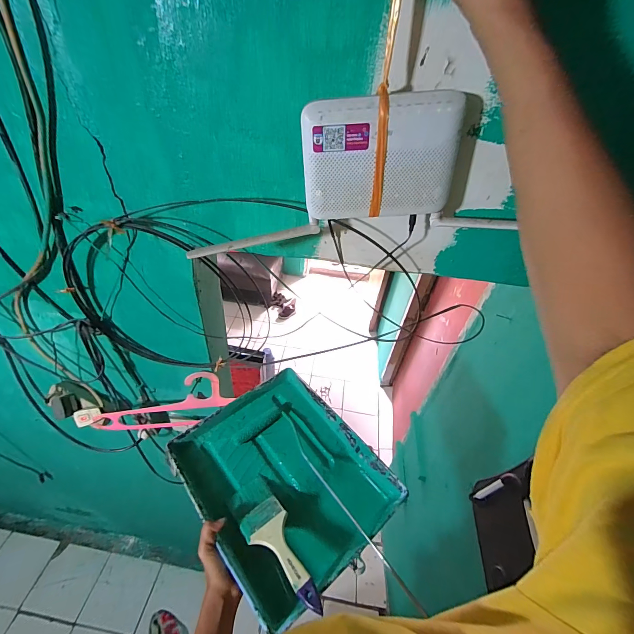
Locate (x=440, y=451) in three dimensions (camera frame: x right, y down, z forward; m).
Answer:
(0.540, 0.593, 1.442)

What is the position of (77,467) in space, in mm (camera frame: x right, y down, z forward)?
(-1428, 897, 1858)

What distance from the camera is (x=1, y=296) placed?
63.2cm

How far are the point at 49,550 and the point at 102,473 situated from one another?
0.508m

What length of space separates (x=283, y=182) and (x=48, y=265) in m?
0.466

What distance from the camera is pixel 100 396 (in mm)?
771

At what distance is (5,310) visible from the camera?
2.121ft

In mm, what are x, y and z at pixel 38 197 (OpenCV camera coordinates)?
(-429, -183, 482)

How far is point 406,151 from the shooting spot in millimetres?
358

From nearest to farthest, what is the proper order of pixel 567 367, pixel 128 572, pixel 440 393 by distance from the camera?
pixel 567 367
pixel 440 393
pixel 128 572

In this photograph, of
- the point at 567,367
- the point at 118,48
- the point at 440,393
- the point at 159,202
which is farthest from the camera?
the point at 440,393

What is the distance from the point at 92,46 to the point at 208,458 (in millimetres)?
620

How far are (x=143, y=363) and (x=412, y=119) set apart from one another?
71.7cm

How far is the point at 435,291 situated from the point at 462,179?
1.884 m

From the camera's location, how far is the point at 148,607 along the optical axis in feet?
5.379

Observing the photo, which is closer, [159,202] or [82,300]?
[159,202]

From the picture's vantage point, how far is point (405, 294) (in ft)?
9.148

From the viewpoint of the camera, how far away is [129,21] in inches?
13.40

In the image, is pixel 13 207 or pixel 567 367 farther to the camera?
pixel 13 207

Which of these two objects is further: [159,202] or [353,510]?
[353,510]

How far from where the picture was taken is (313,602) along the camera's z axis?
430 millimetres

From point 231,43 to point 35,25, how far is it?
220 mm

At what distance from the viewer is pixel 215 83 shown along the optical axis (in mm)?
372
